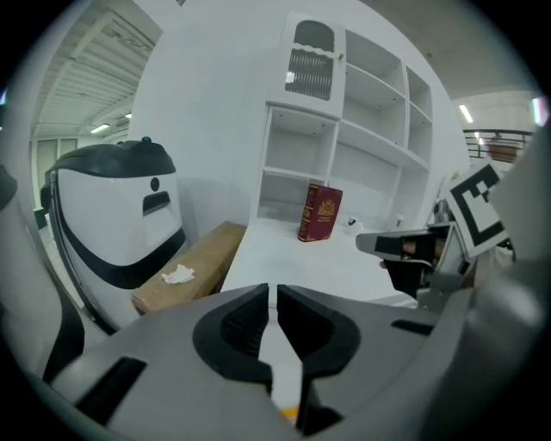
camera range to the spot at pixel x=228, y=119: 62.2 centimetres
Distance (the spot at pixel x=308, y=120, the spot at pixel x=228, y=119): 47.2 centimetres
estimated depth of the spot at pixel x=351, y=145: 67.3 centimetres
farthest of the spot at pixel x=234, y=116 and the spot at pixel x=308, y=120: The spot at pixel x=234, y=116
proximity winner the spot at pixel x=179, y=262 vs the spot at pixel x=389, y=157: The spot at pixel x=179, y=262
the spot at pixel x=279, y=169 range from camera: 50.5 centimetres
